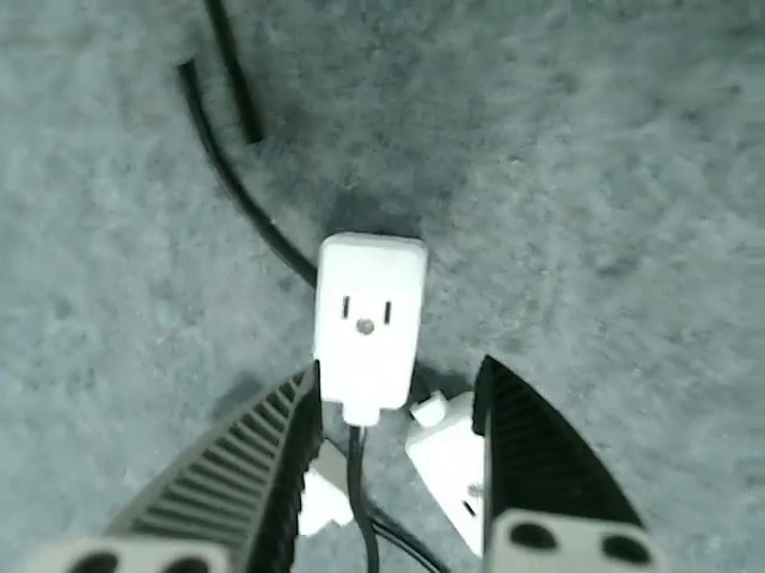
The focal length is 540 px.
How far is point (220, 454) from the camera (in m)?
0.096
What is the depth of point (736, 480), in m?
0.183
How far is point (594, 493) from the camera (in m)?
0.086
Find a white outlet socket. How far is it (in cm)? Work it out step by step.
Location: (368, 313)
Opposite edges: (314, 325), (418, 335)
Size in the image = sqrt((418 - 314)**2 + (335 - 325)**2) = 104 px
Physical size ~ 3.2 cm
Depth = focal length * physical size / size in the image = 540 * 3.2 / 104 = 16.6 cm
